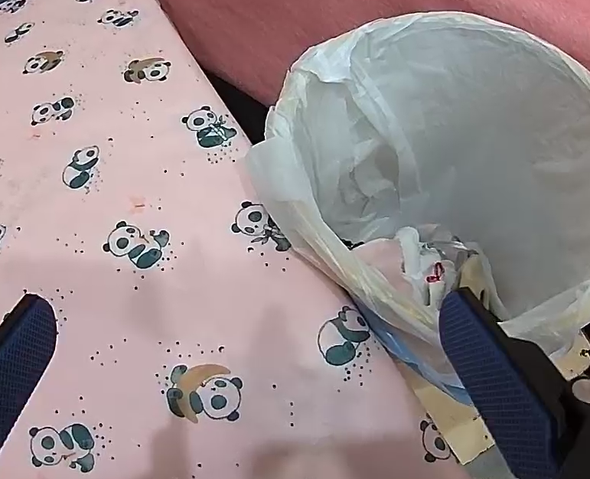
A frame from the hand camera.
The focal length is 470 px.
depth from camera for the bin near (483,148)
Roughly is fine.

Somewhere near 396 mm.

Would the spot at (249,289) be more than 100 mm from the camera in this shot? Answer yes or no.

yes

depth from camera for the spot at (436,275)
Roughly is fine.

405 mm, roughly.

Of the two, the spot at (500,258) and the spot at (310,158), which is closest to the camera?

The spot at (310,158) is nearer.

